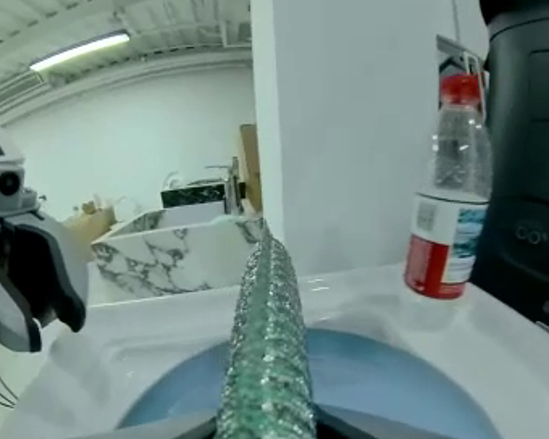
[request] What's the camera's distance to the point at (x=419, y=241)? Report lengths in centimetres. Just the number.
[reply] 20.4
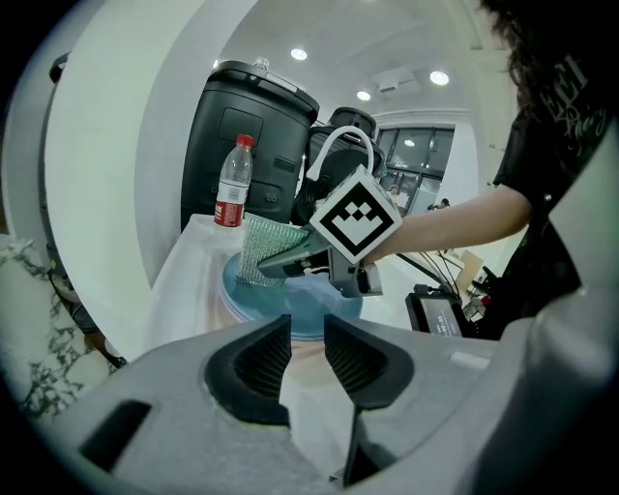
[request] What's the camera's distance to the point at (x=315, y=129)? Report lengths in centimetres. Just the number.
[reply] 73.3
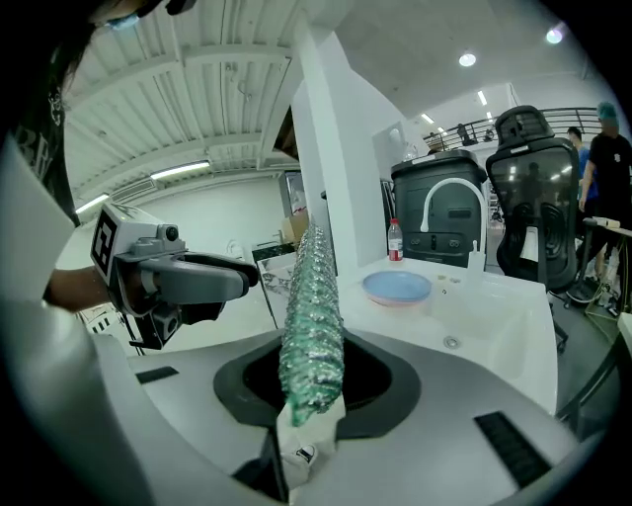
[request] What's the camera's distance to the point at (x=247, y=231)? Report lengths in centimetres. Just the number.
[reply] 367.6
